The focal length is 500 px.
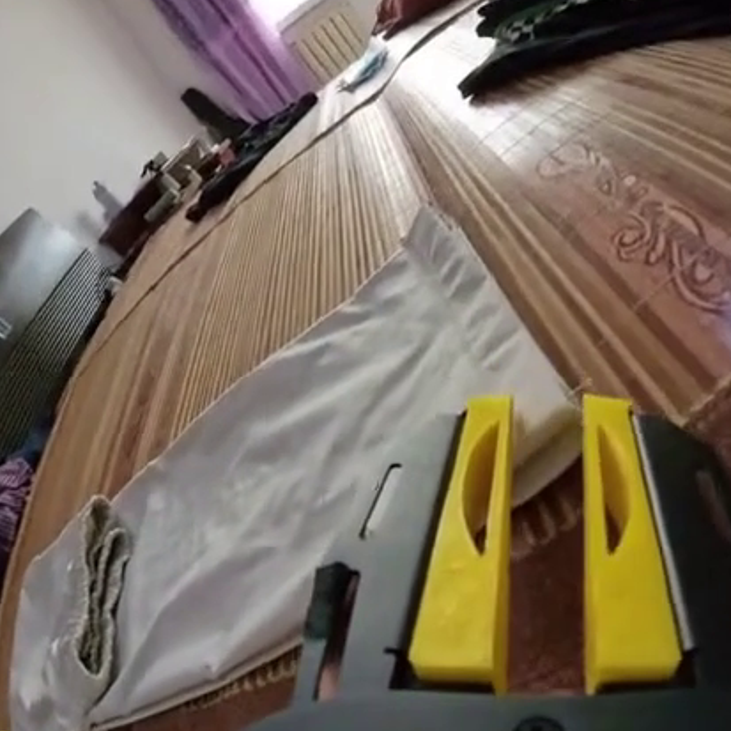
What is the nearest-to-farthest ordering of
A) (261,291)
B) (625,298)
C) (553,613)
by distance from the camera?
(553,613)
(625,298)
(261,291)

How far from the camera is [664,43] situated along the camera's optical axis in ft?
1.354

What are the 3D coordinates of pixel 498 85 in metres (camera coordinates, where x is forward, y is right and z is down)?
(0.595, 0.156, -0.373)

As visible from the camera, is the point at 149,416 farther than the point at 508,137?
Yes

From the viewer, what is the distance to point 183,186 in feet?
9.781

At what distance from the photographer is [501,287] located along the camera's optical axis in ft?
1.128

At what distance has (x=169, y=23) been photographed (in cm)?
426.3

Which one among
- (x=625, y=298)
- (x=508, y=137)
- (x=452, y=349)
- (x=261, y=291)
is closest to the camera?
(x=625, y=298)

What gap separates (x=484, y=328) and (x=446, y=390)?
0.162ft

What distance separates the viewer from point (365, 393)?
16.43 inches

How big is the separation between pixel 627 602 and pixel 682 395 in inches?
6.79

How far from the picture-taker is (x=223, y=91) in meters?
4.749

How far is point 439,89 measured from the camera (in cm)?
78.6

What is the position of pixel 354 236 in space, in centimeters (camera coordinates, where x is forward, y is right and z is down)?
(68.0, -1.9, -17.2)

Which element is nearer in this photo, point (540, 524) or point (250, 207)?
point (540, 524)

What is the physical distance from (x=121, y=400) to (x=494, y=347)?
37.68 inches

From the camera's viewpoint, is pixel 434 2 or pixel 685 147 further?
pixel 434 2

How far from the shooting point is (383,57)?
4.593 feet

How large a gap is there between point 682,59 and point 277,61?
5083 mm

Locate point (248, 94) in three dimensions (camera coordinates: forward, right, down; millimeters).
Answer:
(4713, -1318, -2618)

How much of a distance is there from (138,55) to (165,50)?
285mm

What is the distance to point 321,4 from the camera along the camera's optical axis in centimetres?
433.8

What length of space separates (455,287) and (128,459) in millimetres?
669
